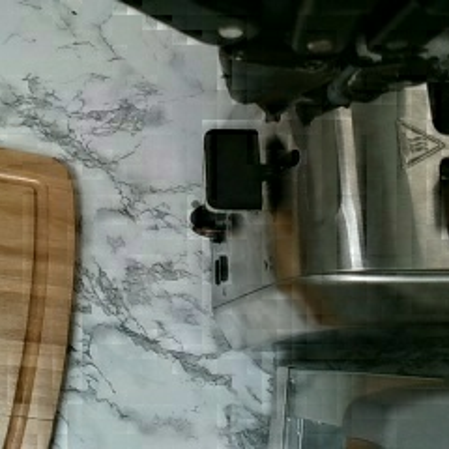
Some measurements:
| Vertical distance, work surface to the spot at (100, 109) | 0 millimeters |
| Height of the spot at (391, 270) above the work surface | 184 millimeters |
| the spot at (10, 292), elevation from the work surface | 18 millimeters |
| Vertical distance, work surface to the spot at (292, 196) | 163 millimeters |
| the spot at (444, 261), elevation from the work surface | 188 millimeters |
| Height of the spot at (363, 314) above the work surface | 168 millimeters |
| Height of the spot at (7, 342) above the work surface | 18 millimeters |
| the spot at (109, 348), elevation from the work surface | 0 millimeters |
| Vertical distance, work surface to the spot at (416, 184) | 189 millimeters |
